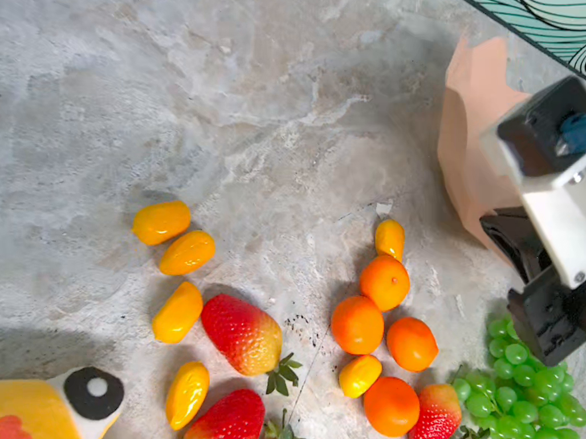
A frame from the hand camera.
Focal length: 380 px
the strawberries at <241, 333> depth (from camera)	0.247 m
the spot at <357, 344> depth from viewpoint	0.285 m
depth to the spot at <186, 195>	0.287 m
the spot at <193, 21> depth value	0.333 m
